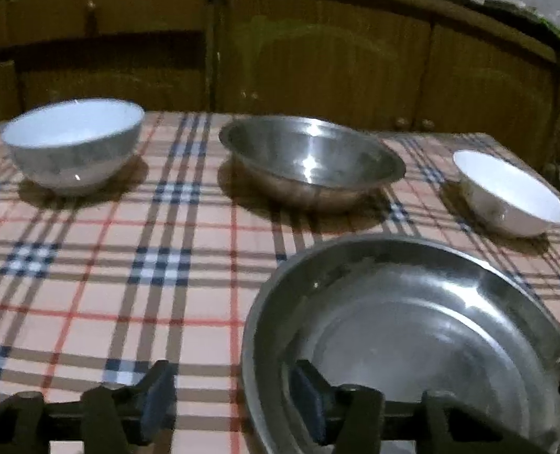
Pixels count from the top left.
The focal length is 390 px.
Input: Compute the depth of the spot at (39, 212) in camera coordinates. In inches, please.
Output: 12
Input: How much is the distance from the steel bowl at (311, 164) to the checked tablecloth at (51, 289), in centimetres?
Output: 28
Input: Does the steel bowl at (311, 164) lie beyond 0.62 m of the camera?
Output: no
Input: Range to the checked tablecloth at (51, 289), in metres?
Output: 0.22
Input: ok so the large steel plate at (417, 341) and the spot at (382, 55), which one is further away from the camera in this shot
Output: spot at (382, 55)
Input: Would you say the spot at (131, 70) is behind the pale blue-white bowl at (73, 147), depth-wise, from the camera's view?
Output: yes
